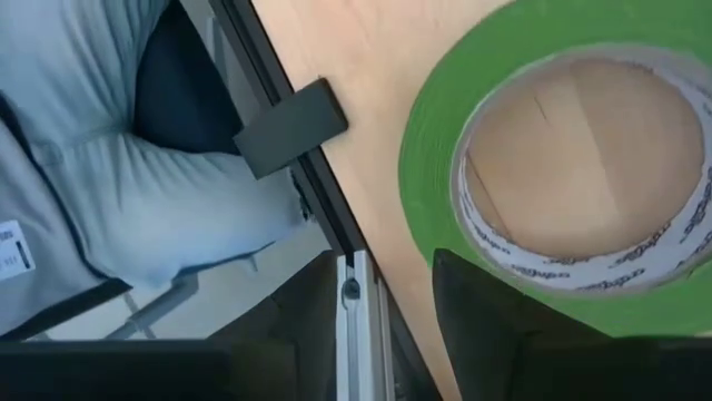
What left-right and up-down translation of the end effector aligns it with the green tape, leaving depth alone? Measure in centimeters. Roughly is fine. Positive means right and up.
[+4, +7]
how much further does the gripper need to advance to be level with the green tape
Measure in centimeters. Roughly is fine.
2
